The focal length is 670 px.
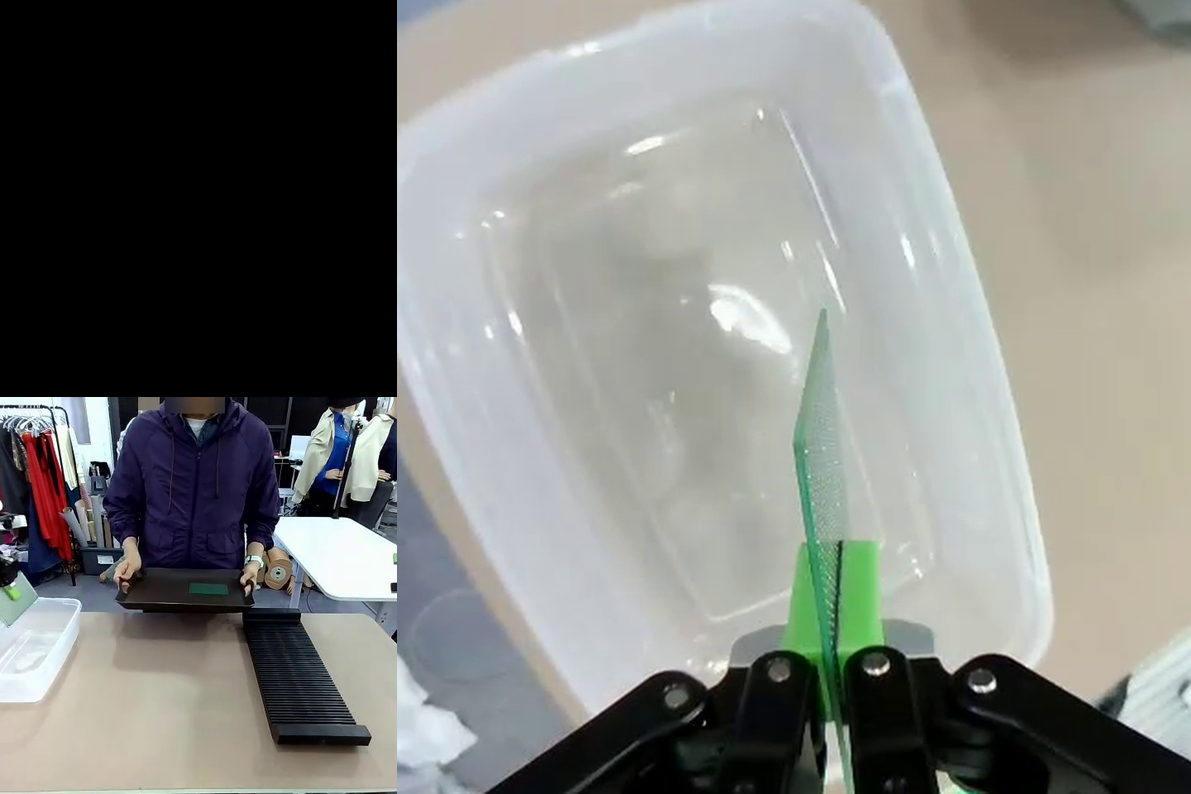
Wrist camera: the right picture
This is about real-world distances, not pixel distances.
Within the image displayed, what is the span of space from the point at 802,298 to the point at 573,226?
12.1cm

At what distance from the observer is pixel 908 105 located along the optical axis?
0.231 meters

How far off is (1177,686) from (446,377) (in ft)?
2.684

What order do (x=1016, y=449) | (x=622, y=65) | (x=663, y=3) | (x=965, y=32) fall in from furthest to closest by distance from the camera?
(x=965, y=32)
(x=663, y=3)
(x=1016, y=449)
(x=622, y=65)

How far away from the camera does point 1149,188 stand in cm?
37.5

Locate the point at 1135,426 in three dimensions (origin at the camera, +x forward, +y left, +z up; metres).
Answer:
(0.407, -0.228, -0.020)

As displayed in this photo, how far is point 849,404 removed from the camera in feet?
1.170

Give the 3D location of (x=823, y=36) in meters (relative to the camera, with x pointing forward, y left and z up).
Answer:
(0.236, -0.011, 0.142)

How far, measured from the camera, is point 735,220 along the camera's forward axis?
32.5 cm

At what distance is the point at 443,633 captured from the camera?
116.7 cm

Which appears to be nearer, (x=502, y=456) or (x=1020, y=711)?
(x=1020, y=711)

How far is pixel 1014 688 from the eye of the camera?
10.0cm

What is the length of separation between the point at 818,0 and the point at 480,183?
7.33 inches

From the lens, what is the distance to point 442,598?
1154 millimetres

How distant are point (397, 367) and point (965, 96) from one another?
339 mm

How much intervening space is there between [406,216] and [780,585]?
0.907 ft

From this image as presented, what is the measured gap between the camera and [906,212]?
269mm

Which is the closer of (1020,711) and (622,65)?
(1020,711)

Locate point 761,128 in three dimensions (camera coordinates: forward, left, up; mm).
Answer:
(319, 17, 136)

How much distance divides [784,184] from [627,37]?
0.128m

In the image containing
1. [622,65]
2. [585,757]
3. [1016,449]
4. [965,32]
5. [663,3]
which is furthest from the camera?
[965,32]

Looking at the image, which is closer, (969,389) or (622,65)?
(622,65)

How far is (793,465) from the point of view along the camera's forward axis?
35.8cm
